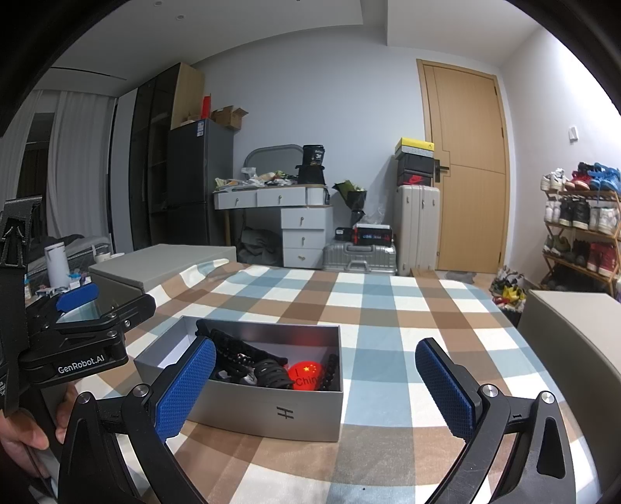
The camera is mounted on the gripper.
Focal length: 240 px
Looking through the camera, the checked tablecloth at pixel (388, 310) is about 0.40 metres away.
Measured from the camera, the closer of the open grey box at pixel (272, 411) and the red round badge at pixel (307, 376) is the open grey box.
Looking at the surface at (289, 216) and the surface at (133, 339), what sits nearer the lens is the surface at (133, 339).
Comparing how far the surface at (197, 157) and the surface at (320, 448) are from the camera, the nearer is the surface at (320, 448).
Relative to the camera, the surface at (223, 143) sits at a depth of 1.95 metres.
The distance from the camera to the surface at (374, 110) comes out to 1.78 metres.
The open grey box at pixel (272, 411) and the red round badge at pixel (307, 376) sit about 0.07 metres from each other.
